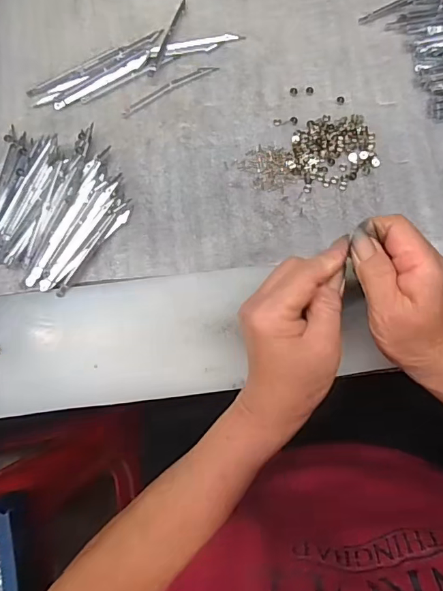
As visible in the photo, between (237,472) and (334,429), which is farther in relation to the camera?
(334,429)

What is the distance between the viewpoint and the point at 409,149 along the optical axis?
14.83 inches

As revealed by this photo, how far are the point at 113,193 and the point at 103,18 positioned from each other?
6.78 inches

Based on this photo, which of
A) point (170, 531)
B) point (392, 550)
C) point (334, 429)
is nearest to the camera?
point (392, 550)

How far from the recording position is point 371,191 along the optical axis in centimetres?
37.8

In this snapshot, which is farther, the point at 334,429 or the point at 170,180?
the point at 334,429

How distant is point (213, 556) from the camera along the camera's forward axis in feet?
0.887

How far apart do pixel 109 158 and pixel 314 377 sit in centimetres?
25.4

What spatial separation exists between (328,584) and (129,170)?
322mm

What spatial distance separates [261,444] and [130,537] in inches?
3.80

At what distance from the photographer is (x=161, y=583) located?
27.4 cm

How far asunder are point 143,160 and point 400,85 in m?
0.236

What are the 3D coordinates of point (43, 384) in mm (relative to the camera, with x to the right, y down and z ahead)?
(-134, 66, 365)

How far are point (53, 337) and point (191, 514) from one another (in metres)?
0.169

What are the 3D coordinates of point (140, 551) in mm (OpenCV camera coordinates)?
(-46, 147, 286)

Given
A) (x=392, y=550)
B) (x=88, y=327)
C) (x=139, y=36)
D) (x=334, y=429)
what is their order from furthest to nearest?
(x=334, y=429)
(x=139, y=36)
(x=88, y=327)
(x=392, y=550)

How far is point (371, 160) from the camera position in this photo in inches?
14.95

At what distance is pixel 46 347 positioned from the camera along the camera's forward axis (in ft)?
1.206

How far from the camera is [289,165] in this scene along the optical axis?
0.382 metres

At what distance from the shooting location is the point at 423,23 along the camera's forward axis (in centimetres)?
38.8

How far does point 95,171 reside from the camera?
0.390m

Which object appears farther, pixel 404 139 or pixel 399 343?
pixel 404 139

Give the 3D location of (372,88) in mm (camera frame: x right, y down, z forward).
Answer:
(134, -184, 391)
